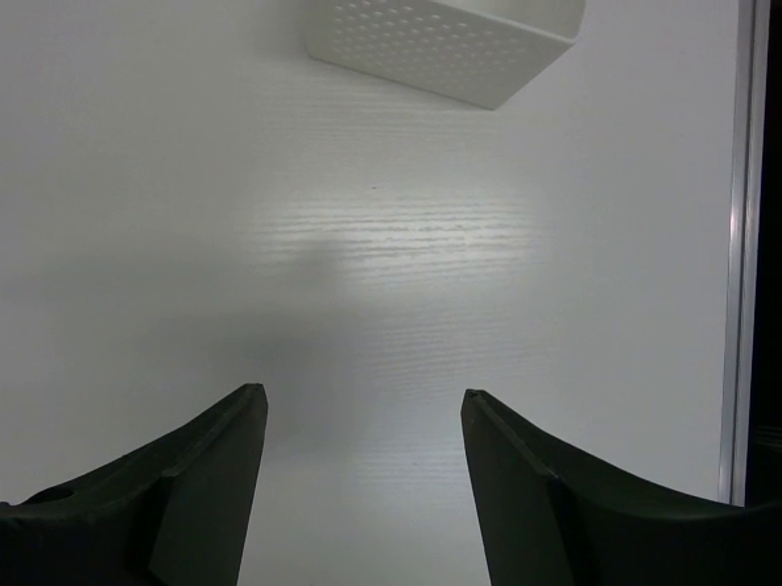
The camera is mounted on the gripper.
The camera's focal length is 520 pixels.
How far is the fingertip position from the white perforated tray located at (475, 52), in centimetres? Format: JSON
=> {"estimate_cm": 18.4}
